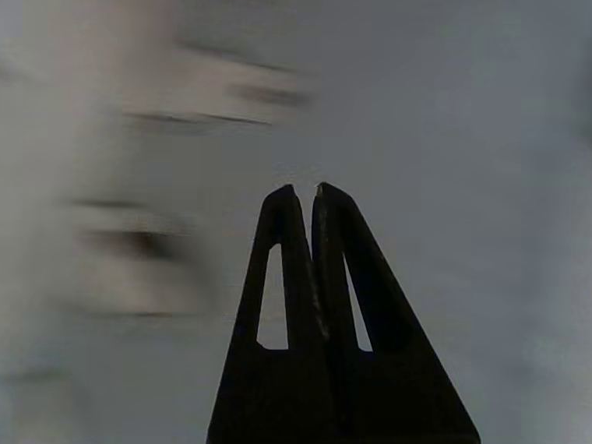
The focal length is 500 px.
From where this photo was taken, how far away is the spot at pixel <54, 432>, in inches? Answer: Approx. 15.0 in
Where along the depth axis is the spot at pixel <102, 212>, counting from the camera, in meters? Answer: Approx. 0.486 m
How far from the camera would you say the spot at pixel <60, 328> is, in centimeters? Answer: Approx. 42.3 cm
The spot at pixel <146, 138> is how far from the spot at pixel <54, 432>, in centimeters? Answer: Approx. 28.4 cm
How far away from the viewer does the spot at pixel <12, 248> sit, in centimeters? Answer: Approx. 45.2 cm
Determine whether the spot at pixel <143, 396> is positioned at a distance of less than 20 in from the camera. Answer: Yes
